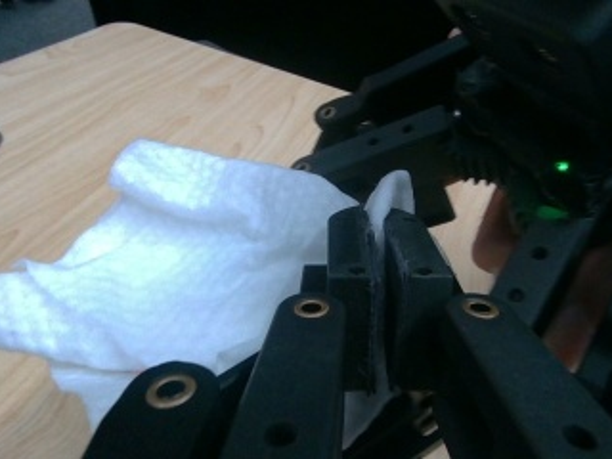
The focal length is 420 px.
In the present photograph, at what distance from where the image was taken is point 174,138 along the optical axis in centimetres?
34.5

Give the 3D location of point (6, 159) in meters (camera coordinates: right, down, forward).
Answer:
(-0.214, -0.050, 0.311)

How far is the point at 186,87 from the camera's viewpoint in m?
0.40

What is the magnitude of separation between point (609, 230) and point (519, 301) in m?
0.04

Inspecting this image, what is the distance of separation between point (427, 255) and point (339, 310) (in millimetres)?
23

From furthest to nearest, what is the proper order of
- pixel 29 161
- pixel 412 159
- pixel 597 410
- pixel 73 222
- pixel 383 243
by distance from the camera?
pixel 29 161 > pixel 73 222 > pixel 412 159 > pixel 383 243 > pixel 597 410

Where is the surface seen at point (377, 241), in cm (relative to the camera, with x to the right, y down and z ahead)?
(1.7, 0.3, 9.7)

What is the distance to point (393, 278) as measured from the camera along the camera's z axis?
8.3 cm

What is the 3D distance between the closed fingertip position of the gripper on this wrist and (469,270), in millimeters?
183

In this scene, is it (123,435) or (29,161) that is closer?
(123,435)

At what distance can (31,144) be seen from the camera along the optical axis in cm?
32.5

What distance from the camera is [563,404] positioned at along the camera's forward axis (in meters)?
0.05

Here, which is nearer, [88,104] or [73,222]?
[73,222]

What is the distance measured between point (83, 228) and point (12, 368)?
0.09 metres

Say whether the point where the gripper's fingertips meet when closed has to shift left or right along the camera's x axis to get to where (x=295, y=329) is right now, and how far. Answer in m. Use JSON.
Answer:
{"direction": "left", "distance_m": 0.019}

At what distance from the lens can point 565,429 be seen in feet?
0.15

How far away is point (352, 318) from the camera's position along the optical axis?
7.8 centimetres

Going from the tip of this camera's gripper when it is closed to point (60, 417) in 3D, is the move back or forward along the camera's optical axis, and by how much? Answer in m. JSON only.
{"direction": "forward", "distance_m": 0.079}

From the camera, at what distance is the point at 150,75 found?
41.2 centimetres

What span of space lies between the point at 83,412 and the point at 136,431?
174mm

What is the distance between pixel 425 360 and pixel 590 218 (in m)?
0.06

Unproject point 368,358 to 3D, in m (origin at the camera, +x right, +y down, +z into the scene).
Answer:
(0.012, 0.025, 0.079)

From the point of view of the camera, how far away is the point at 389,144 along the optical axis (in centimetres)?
14.0

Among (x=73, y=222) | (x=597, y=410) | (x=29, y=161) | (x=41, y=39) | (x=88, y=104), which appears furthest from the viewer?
(x=41, y=39)

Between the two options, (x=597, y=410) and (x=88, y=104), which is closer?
(x=597, y=410)

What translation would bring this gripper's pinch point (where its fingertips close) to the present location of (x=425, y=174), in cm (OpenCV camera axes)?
(2.5, -2.7, 3.2)
